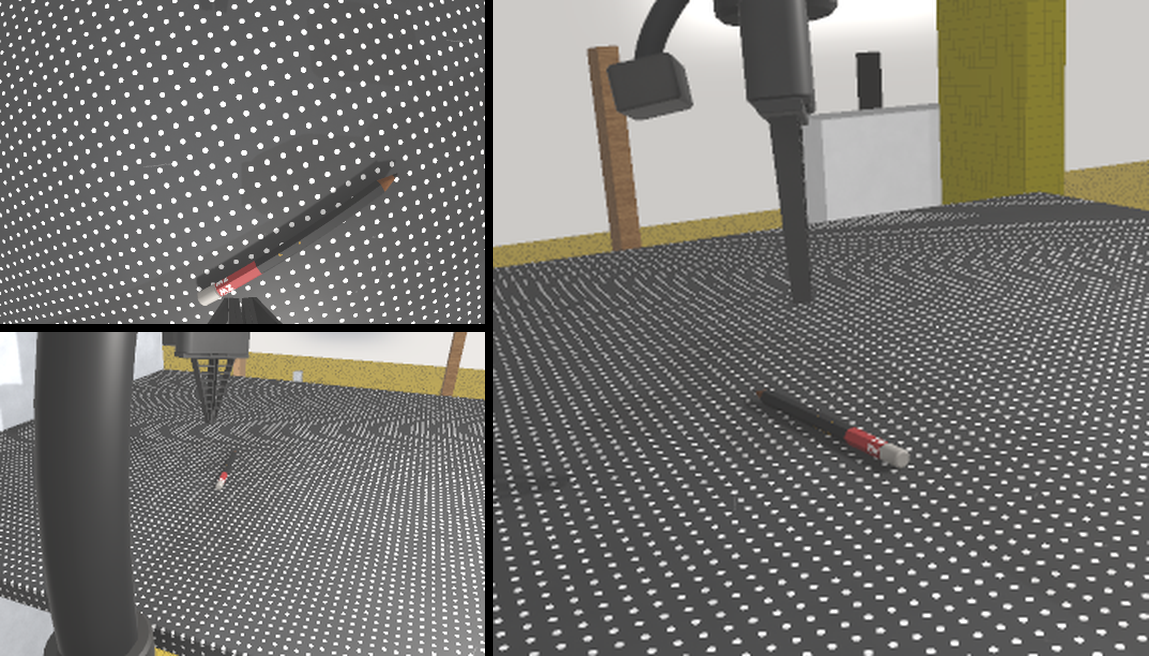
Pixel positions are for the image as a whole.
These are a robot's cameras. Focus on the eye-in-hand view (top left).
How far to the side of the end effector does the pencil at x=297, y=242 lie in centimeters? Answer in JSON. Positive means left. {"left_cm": -4.0}
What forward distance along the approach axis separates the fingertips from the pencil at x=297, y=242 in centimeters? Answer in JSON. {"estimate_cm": 7.4}
